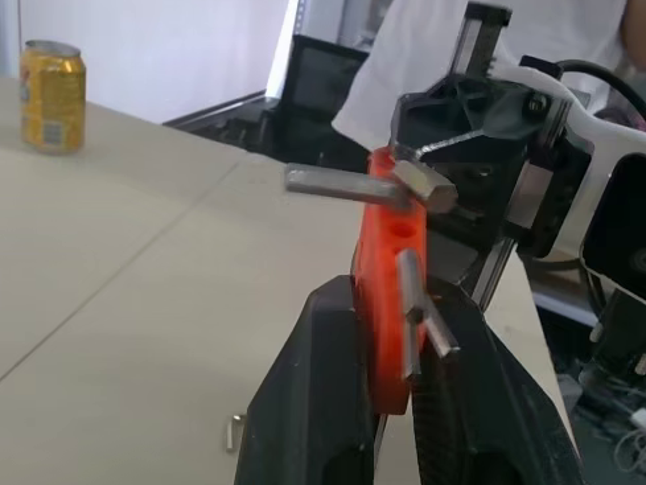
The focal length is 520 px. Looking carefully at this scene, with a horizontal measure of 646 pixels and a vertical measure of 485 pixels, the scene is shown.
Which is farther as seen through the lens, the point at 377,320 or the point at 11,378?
the point at 11,378

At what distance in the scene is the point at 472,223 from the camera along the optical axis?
0.164m

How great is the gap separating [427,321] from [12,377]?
0.325 metres

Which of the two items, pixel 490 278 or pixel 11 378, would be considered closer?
pixel 490 278

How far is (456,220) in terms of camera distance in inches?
6.44

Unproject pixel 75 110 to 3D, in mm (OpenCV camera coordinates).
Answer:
(-273, -146, 581)

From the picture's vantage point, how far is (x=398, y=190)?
3.27 inches

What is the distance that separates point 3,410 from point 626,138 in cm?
33.2

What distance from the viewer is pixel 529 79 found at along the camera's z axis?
17.1 centimetres

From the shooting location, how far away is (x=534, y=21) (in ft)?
2.322

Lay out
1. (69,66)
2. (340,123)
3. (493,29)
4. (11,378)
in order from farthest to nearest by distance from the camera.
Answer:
(340,123) → (69,66) → (11,378) → (493,29)

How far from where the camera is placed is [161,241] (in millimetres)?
489

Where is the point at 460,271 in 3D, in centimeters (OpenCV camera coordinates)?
(4.5, 1.0, 17.0)

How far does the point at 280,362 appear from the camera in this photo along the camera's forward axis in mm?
73

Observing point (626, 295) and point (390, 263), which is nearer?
point (390, 263)

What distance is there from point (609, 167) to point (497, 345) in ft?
0.375

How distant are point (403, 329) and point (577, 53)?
774 mm

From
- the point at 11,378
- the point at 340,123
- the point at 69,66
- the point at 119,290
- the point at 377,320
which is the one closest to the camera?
the point at 377,320

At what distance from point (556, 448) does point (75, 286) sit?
406 mm

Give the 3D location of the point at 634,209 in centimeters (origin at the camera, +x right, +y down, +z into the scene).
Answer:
(9.4, -1.0, 15.5)

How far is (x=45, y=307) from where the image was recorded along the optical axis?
37.6 cm

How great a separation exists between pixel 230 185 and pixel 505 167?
0.515 meters

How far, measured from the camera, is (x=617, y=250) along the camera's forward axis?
0.521 ft
